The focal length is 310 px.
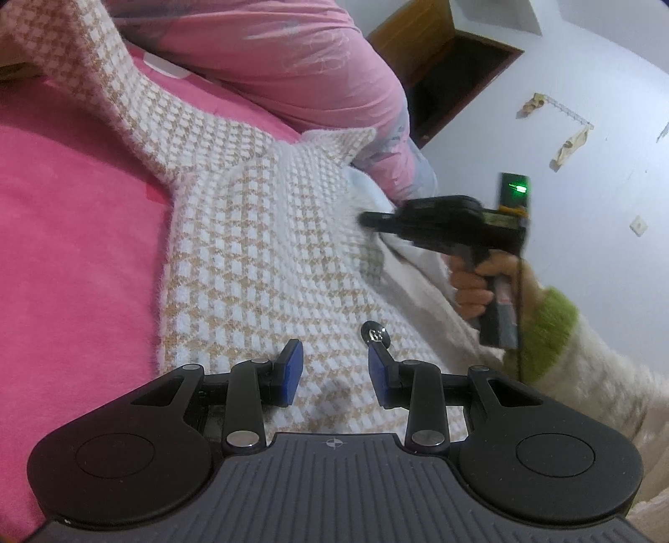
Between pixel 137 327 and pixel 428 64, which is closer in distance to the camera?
pixel 137 327

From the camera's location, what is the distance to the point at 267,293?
183 millimetres

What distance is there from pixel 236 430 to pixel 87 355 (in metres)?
0.072

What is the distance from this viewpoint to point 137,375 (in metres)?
0.101

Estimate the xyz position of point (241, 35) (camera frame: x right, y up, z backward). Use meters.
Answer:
(-0.159, 0.402, -0.393)

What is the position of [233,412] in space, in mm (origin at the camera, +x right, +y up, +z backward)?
(-28, -38, -76)

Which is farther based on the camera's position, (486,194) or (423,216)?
(486,194)

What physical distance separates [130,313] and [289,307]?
10.1cm

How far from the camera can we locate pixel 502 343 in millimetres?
274

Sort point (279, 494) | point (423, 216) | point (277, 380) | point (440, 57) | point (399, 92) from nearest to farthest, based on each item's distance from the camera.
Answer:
point (279, 494), point (277, 380), point (423, 216), point (399, 92), point (440, 57)

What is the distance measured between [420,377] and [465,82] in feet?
8.564

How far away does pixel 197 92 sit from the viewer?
16.22 inches

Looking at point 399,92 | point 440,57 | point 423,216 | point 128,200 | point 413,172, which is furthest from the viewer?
point 440,57

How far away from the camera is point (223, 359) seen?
13.4 cm

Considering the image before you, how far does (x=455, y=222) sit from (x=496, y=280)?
7.4 centimetres

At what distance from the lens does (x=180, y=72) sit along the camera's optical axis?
40.9 cm

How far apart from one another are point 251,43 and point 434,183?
2.948ft

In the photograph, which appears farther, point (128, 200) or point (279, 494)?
point (128, 200)

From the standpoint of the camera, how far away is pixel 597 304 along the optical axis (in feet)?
3.668

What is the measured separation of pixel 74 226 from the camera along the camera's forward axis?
11.5 centimetres

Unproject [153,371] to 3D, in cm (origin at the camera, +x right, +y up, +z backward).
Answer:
(-7.5, -4.0, -10.8)

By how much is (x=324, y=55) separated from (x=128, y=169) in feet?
1.598

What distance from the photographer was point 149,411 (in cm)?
6.5
